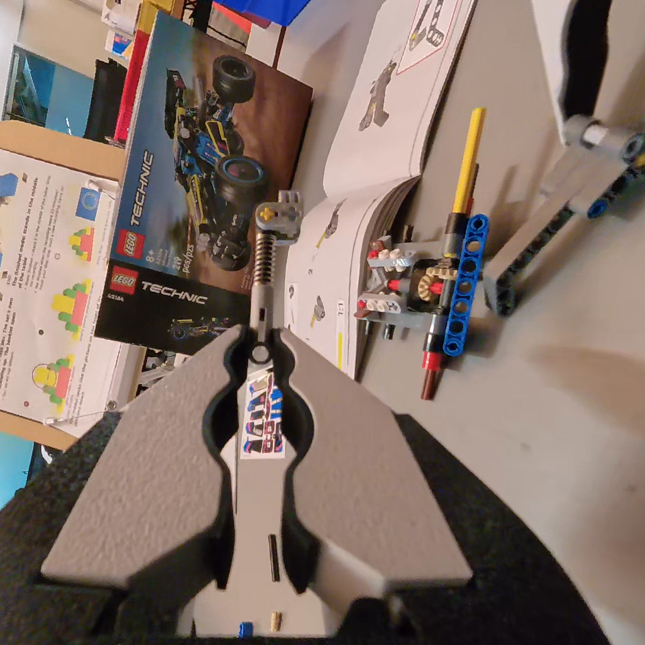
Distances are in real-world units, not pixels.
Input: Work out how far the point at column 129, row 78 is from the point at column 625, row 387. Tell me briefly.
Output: Estimated: 75.0 inches.
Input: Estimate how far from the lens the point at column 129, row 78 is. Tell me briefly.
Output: 63.6 inches or so.
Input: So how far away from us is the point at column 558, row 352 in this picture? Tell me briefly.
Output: About 6.6 inches.
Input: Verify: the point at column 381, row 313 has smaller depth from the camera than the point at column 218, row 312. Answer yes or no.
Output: yes
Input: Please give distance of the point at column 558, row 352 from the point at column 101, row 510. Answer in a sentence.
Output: That's roughly 6.3 inches.
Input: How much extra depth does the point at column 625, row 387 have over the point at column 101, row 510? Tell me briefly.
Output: About 3.3 inches.
